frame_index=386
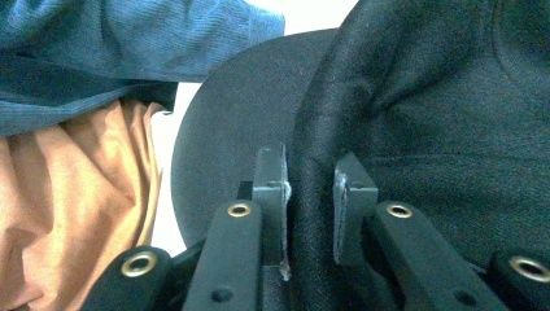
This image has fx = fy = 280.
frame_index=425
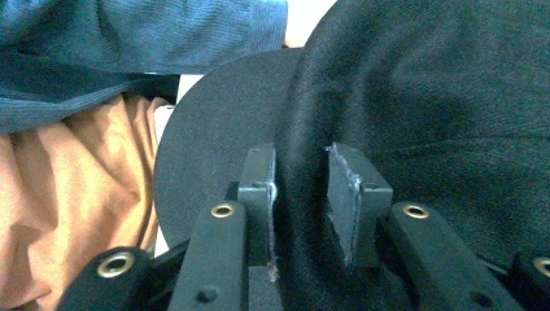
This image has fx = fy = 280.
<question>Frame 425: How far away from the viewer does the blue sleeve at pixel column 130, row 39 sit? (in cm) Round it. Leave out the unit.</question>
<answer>31</answer>
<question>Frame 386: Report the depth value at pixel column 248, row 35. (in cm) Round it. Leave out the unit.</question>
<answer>33</answer>
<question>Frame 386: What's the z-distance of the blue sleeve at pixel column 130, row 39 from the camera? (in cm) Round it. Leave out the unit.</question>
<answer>31</answer>
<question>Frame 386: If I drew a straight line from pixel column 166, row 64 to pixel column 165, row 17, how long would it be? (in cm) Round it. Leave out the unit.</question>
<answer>6</answer>
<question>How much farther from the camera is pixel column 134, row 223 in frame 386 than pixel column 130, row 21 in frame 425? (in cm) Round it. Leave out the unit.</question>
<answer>6</answer>
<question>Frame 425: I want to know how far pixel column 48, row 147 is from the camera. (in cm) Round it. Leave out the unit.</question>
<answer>32</answer>
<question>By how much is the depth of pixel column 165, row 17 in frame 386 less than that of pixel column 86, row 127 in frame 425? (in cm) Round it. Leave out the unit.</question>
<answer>6</answer>
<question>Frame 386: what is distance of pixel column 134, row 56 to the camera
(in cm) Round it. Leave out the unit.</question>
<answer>33</answer>
